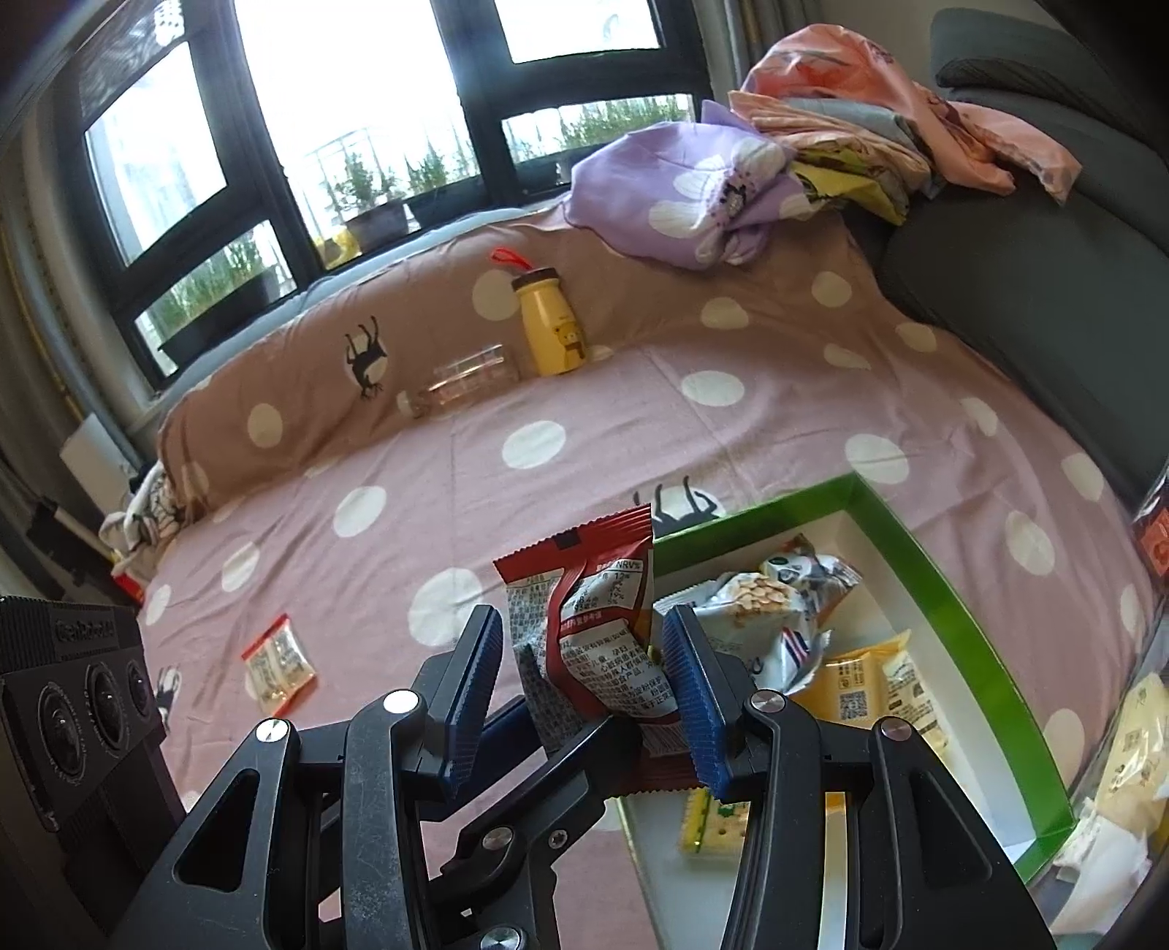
Please say whether the yellow bottle is too wide for gripper fingers that open to 4 centimeters. Return a boolean.
Answer: true
The red snack packet: which way does the green box at (938, 583) have to move to get there, right or left?
Answer: left
Toward the yellow bottle: does the green box at (938, 583) go closer to the camera or farther from the camera?
Answer: farther
Hey, in this wrist-cam shot, is the green box at (938, 583) down or up from the yellow bottle?
Answer: down
The green box at (938, 583) is the target. Which way does the yellow bottle have to move in the image to reach it, right or left?
Answer: right
hey, quick one: if someone slid the red snack packet over to the yellow bottle, would it be getting closer to the camera or farther from it?
Answer: farther
